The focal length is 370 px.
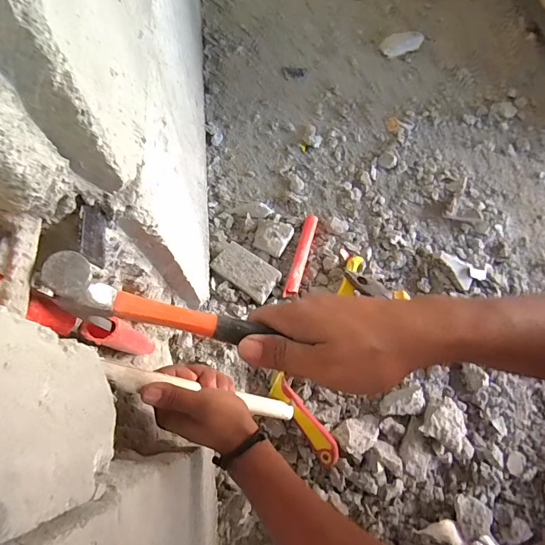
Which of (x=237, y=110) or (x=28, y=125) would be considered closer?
(x=28, y=125)

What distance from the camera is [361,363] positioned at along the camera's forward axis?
9.00 inches

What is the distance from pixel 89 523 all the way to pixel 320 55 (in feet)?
2.871

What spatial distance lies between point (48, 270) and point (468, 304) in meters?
0.253

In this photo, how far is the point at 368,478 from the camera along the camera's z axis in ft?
1.546

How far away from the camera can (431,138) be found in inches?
28.21

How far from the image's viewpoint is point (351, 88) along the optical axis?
0.756m

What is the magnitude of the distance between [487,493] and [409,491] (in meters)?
0.098

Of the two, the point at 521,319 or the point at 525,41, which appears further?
the point at 525,41

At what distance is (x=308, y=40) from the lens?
803mm

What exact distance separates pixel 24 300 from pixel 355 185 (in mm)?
585

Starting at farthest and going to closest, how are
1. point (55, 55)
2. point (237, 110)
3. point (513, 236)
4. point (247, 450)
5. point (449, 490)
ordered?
point (237, 110) → point (513, 236) → point (449, 490) → point (247, 450) → point (55, 55)

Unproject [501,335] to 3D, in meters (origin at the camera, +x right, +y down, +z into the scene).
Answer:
(0.138, 0.038, 0.234)

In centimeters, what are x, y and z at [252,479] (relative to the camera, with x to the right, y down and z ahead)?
(-1.8, 18.0, 31.9)

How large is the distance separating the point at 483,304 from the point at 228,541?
1.381ft

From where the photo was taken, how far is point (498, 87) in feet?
2.518

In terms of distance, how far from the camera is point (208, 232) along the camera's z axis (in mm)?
591

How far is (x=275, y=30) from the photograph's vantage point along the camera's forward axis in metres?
0.814

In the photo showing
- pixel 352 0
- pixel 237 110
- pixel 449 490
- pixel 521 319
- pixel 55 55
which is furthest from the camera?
pixel 352 0

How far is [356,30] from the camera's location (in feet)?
2.674

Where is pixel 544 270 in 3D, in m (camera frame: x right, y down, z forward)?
(0.434, -0.003, 0.624)

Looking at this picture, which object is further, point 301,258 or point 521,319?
point 301,258

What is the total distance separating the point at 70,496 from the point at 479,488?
0.537 m
